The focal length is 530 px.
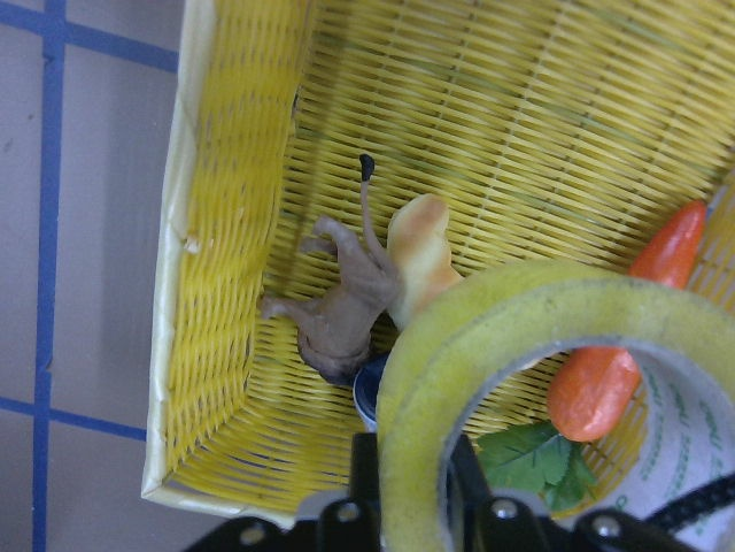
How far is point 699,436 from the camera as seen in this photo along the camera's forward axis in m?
0.164

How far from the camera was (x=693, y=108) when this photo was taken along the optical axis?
0.850ft

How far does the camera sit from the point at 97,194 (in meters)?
0.288

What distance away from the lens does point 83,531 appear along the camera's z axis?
0.399 m

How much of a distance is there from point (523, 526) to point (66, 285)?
295 millimetres

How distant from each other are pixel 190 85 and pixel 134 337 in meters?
0.185

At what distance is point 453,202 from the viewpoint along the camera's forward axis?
0.281 m

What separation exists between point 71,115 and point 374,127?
0.154 metres

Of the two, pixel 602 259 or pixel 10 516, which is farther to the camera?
pixel 10 516

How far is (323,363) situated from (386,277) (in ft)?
0.199

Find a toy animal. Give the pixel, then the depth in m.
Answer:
[346, 312], 0.259 m

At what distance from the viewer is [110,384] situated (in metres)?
0.341

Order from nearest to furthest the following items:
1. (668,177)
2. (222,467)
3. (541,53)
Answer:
(541,53) → (668,177) → (222,467)

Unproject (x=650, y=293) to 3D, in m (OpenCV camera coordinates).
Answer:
(0.072, 0.005, 0.137)

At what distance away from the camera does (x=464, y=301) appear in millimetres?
150

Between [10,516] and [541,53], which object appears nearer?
[541,53]

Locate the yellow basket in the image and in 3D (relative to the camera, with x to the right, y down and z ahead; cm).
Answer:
(219, 230), at (-6.8, -2.1, 24.2)

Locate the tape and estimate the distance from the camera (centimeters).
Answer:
[517,304], 13.6 centimeters

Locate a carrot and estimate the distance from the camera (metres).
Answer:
(594, 395), 0.284 metres

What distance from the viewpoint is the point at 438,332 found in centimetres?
14.7

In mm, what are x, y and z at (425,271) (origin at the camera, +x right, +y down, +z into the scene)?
(28, -2, 266)
